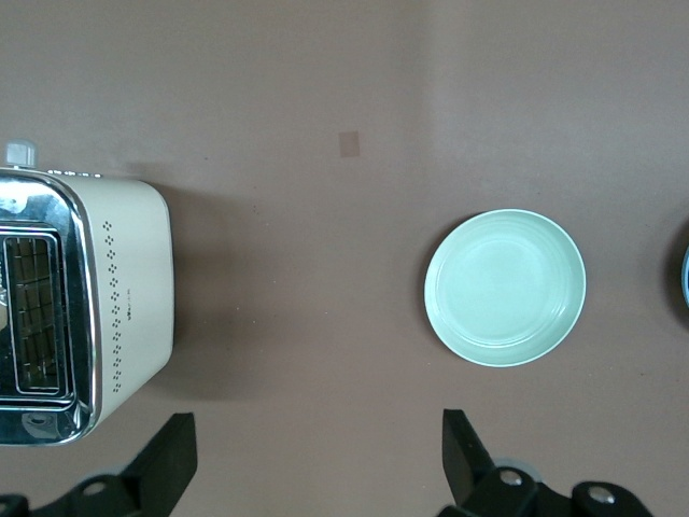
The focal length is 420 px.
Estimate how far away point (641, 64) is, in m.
0.49
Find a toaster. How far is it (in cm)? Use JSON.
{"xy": [124, 292], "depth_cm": 40.4}
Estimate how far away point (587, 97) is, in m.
0.50
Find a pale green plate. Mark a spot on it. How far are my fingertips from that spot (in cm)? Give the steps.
Where the fingertips would meet: pixel (321, 420), depth ~ 16.4 cm
Pale green plate: pixel (505, 287), depth ~ 52.6 cm
Forward = object depth - fingertip depth = 52.6 - 16.4 = 36.2 cm
Right of the fingertips ~ 20.9 cm
Down from the fingertips ~ -3.2 cm
Distance = sqrt(forward**2 + right**2 + down**2) = sqrt(36.2**2 + 20.9**2 + (-3.2)**2) = 41.9 cm
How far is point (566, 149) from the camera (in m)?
0.51
